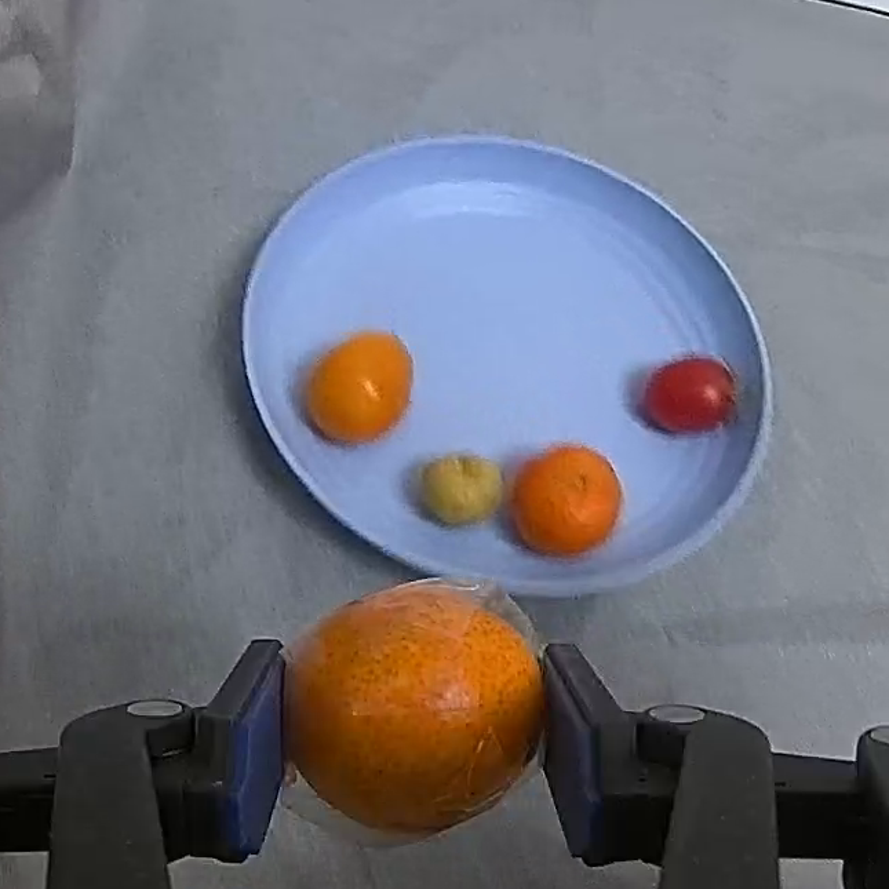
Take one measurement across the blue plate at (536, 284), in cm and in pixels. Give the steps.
Physical span ≈ 18.9 cm
Edge pixels: (244, 301), (767, 427)
Span in the image = √((767 - 244)² + (427 - 301)²) = 538 px
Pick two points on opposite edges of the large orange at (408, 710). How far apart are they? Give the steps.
Physical span ≈ 3.4 cm
Edge pixels: (315, 789), (511, 625)
Span in the image = √((511 - 315)² + (789 - 625)²) = 256 px
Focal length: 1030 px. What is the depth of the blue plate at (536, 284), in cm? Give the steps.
Depth = focal length × physical span / span in the image = 1030 × 18.9 / 538 = 36.2 cm
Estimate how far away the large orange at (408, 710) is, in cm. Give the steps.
Depth = focal length × physical span / span in the image = 1030 × 3.4 / 256 = 13.7 cm
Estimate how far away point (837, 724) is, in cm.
31.8
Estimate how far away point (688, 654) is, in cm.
32.6
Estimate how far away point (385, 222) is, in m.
0.386
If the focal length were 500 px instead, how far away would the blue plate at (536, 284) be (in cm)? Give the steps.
Depth = focal length × physical span / span in the image = 500 × 18.9 / 538 = 17.6 cm
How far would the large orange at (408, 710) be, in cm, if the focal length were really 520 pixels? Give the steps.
Depth = focal length × physical span / span in the image = 520 × 3.4 / 256 = 6.9 cm
